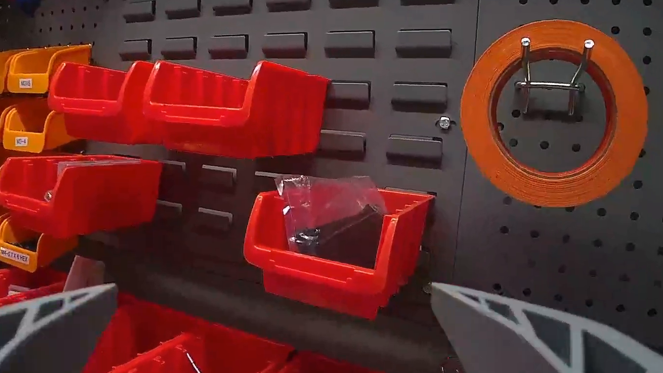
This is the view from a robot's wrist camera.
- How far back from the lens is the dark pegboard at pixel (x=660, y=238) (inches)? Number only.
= 13.5
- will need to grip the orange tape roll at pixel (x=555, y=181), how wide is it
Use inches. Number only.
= 4.4
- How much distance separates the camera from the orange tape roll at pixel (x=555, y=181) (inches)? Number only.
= 11.2
